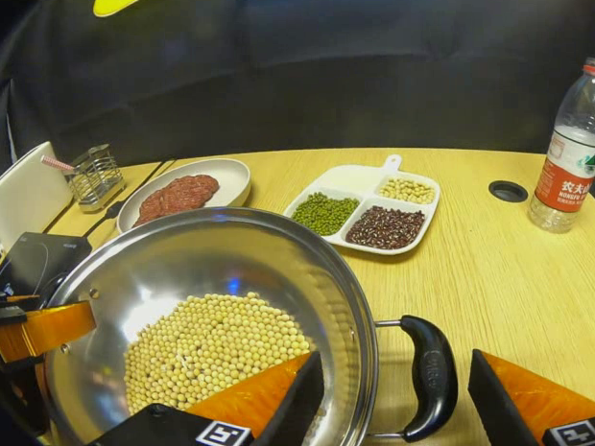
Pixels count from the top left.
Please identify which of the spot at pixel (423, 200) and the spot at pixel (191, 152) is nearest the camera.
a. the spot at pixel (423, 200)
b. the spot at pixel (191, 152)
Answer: a
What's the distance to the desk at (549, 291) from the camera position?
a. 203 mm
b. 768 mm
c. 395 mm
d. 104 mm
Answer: a
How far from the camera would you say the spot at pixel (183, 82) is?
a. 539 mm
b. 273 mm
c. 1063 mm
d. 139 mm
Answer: a
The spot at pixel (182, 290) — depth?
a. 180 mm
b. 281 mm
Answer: b
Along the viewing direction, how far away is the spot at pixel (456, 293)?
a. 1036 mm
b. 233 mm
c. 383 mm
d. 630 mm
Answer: b
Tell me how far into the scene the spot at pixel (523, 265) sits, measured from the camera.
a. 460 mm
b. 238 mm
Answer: b
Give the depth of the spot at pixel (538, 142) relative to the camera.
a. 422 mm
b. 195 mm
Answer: a
